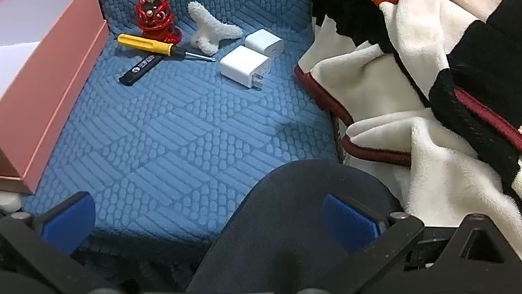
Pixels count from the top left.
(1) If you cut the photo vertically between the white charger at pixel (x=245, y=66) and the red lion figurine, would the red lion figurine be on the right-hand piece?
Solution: no
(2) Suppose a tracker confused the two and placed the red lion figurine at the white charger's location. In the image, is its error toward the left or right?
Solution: right
